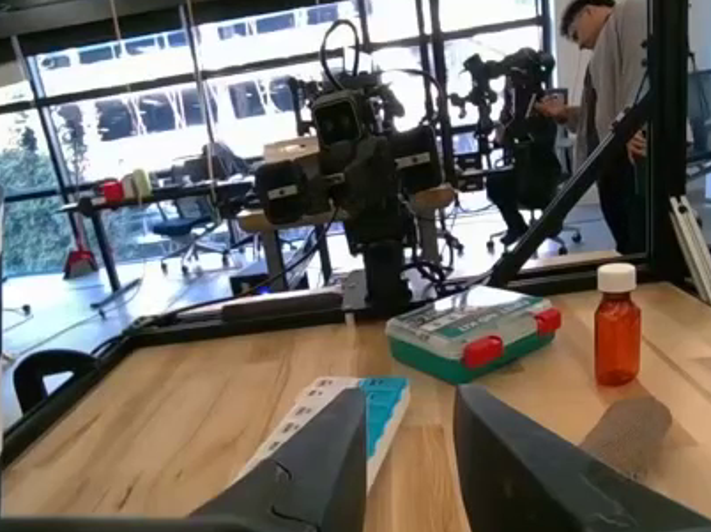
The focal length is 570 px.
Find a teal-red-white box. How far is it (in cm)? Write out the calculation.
Location: (487, 326)
Edge pixels: (403, 361), (548, 302)
Span in the image = √((548 − 403)² + (361 − 302)²) = 157 px
Physical span ≈ 16.7 cm
Depth = focal length × physical span ÷ span in the image = 570 × 16.7 ÷ 157 = 60.6 cm
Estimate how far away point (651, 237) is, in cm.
74.0
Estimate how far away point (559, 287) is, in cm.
77.6
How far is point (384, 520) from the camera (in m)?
0.38
